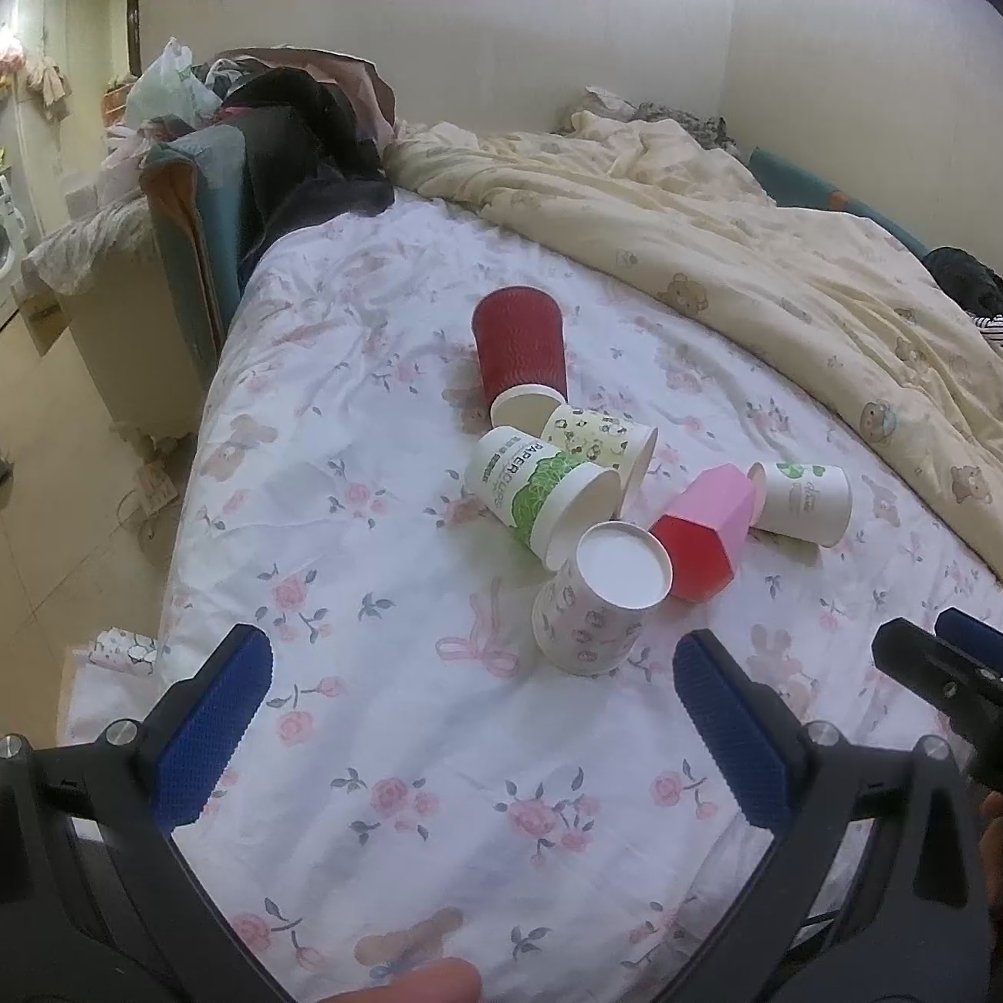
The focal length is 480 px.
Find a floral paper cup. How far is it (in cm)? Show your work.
Pixel: (543, 492)
Edges: (502, 521), (567, 455)
Size in pixels = sqrt((567 - 502)^2 + (521 - 455)^2) = 93 px
True size ≈ 5.6 cm
Depth = focal length * true size / size in pixels = 480 * 5.6 / 93 = 28.9 cm
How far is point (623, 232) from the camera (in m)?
0.559
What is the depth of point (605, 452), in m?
0.304
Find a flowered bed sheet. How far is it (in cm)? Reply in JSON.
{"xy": [427, 791], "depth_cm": 20.3}
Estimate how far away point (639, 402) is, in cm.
43.6
